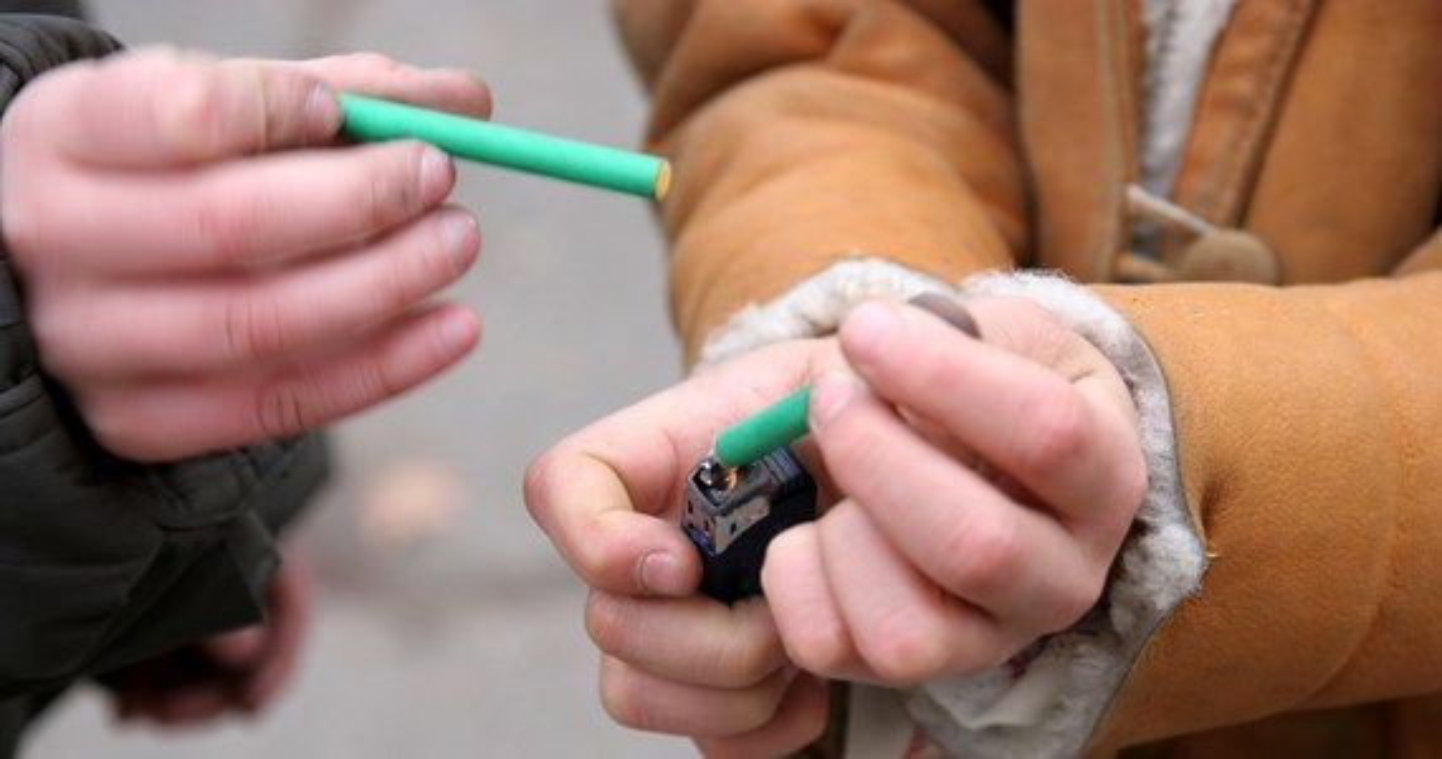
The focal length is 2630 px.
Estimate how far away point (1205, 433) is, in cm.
55.0
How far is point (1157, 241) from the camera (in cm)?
69.4
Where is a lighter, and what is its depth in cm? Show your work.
Position in the image: (742, 517)
Edges: (702, 590), (785, 446)
Size in pixels = √((785 - 702)² + (590 - 446)²) = 166 px
Actual size ≈ 3.5 cm
Distance = focal length × actual size / size in pixels = 2630 × 3.5 / 166 = 55.5 cm
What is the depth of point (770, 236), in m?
0.674
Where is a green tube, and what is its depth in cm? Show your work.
Position in the image: (507, 145)
Edges: (342, 110), (669, 180)
Size in pixels = √((669 - 342)² + (180 - 110)²) = 334 px
Actual size ≈ 6.6 cm
Distance = focal length × actual size / size in pixels = 2630 × 6.6 / 334 = 52.0 cm
